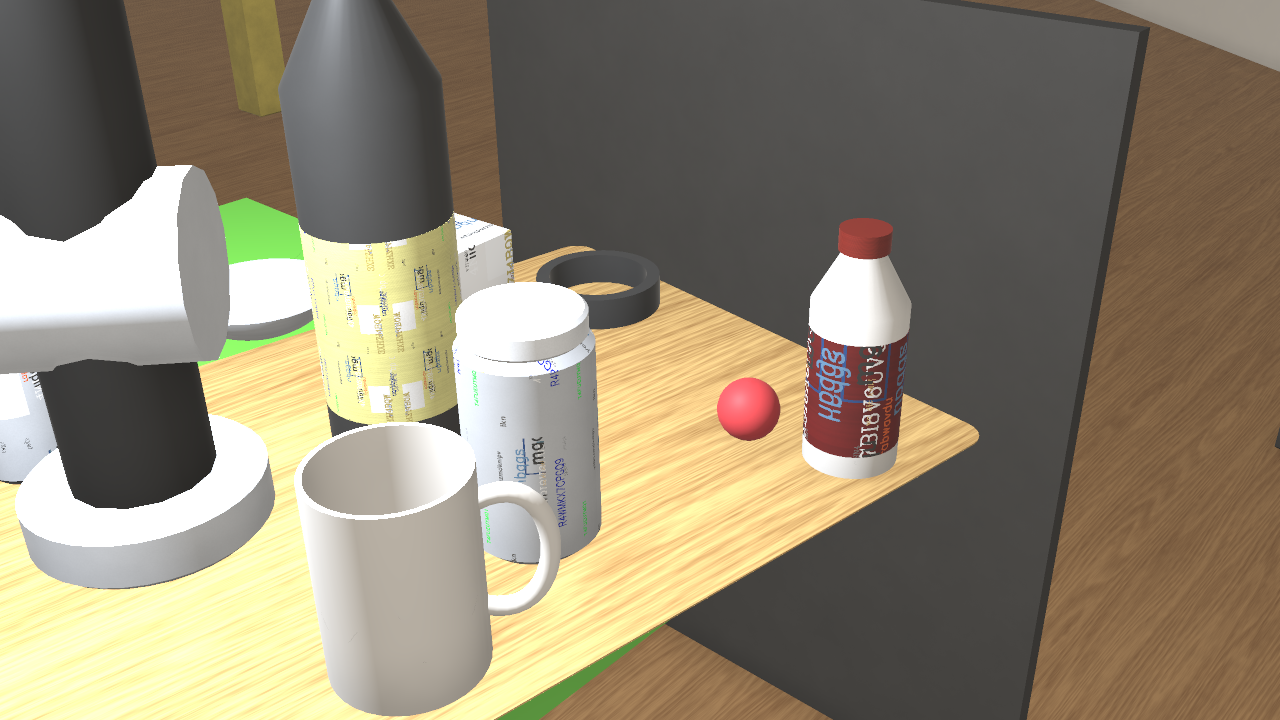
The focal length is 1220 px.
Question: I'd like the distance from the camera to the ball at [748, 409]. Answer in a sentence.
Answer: Its depth is about 0.75 m.

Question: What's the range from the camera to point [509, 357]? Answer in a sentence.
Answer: The camera is 0.60 m from point [509, 357].

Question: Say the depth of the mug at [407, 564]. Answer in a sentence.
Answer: It's about 0.53 m away.

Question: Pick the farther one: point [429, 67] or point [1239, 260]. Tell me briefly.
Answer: Probably point [1239, 260].

